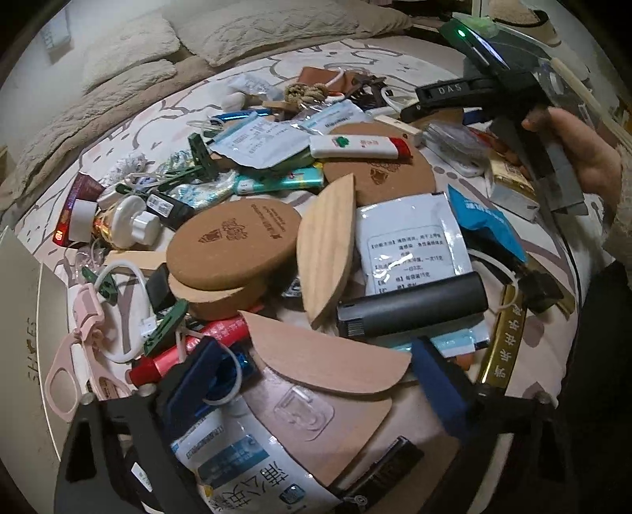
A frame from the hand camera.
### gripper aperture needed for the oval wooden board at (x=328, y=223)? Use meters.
0.031

